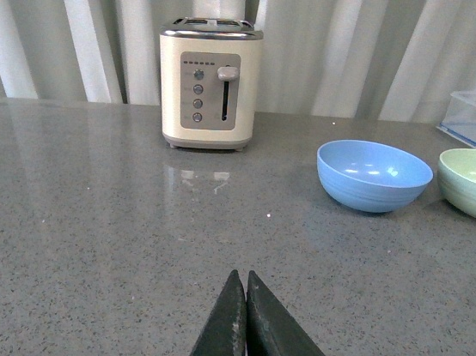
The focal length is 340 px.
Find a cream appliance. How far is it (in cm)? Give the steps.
Position in the image: (209, 55)
Opposite edges: (161, 81), (257, 85)
Size in the image = √((257 − 161)² + (85 − 81)²) = 96 px
Real size ≈ 14.1 cm
Depth = focal length × real size / size in the image = 340 × 14.1 / 96 = 49.9 cm
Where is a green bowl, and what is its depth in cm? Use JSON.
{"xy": [466, 179], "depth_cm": 39.3}
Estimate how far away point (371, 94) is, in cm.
77.1
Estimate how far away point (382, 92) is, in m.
0.757
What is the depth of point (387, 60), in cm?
72.7
